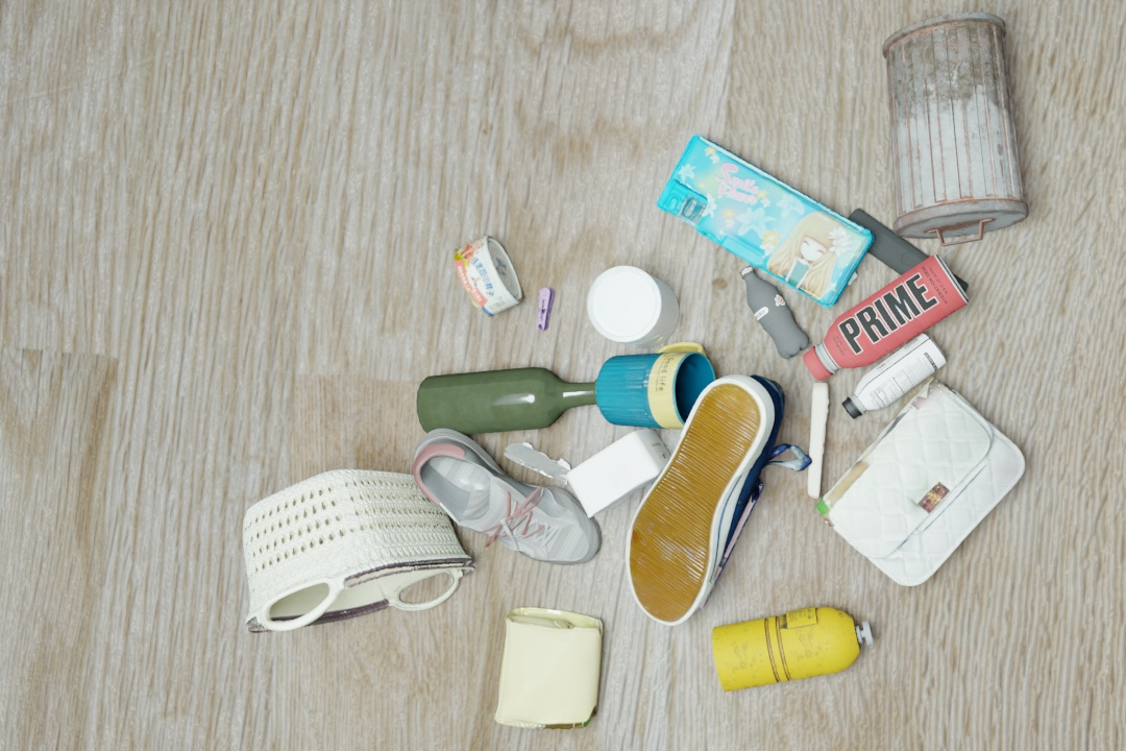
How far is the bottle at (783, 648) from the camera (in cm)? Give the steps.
Opposite edges: (713, 658), (871, 632)
Real size ~ 17.0 cm
Apparent size = sqrt((871 - 713)**2 + (658 - 632)**2) = 160 px
Focal length ~ 960 px
Depth = focal length * real size / apparent size = 960 * 17.0 / 160 = 102.0 cm
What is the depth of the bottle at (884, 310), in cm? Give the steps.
Opposite edges: (807, 370), (954, 276)
Real size ~ 18.4 cm
Apparent size = sqrt((954 - 807)**2 + (370 - 276)**2) = 174 px
Depth = focal length * real size / apparent size = 960 * 18.4 / 174 = 101.5 cm
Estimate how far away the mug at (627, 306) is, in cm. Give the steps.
Opposite edges: (586, 308), (679, 308)
Real size ~ 10.1 cm
Apparent size = 679 - 586 = 93 px
Depth = focal length * real size / apparent size = 960 * 10.1 / 93 = 104.3 cm
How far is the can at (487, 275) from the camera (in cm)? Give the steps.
Opposite edges: (473, 241), (504, 311)
Real size ~ 8.6 cm
Apparent size = sqrt((504 - 473)**2 + (311 - 241)**2) = 77 px
Depth = focal length * real size / apparent size = 960 * 8.6 / 77 = 107.2 cm
